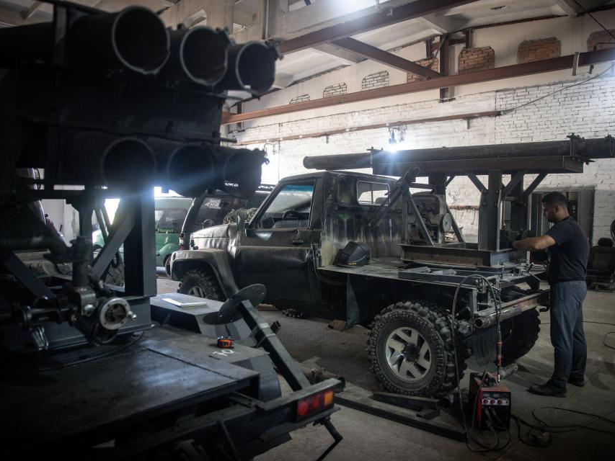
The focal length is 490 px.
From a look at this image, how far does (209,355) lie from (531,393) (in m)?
3.62

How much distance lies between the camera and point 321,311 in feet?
18.1

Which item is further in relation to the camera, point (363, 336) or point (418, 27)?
point (418, 27)

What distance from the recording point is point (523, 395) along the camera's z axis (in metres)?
4.82

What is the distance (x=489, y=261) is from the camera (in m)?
4.77

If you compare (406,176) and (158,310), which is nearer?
(158,310)

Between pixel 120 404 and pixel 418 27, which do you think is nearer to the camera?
pixel 120 404

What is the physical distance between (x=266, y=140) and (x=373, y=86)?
187 inches

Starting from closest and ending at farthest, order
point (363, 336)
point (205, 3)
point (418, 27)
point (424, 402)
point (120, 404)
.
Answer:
point (120, 404), point (424, 402), point (363, 336), point (205, 3), point (418, 27)

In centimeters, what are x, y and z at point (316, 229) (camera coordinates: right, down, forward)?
(9, -1, 539)

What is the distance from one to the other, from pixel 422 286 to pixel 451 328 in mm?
536

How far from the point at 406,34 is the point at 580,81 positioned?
14.7 ft

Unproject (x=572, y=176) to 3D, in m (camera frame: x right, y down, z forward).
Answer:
(6.09, -1.25, 11.44)

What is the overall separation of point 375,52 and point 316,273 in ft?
24.3

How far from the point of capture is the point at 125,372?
2307 millimetres

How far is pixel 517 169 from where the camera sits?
4914 mm

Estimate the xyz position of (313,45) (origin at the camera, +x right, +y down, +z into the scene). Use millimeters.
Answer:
(120, -3485, 9262)

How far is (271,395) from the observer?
2.59m

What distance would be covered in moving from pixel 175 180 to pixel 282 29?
7139 mm

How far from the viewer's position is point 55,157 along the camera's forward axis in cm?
188

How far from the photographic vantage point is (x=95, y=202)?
2223 millimetres

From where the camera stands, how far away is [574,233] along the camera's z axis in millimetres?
4806

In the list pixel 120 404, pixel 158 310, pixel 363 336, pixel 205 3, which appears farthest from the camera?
pixel 205 3
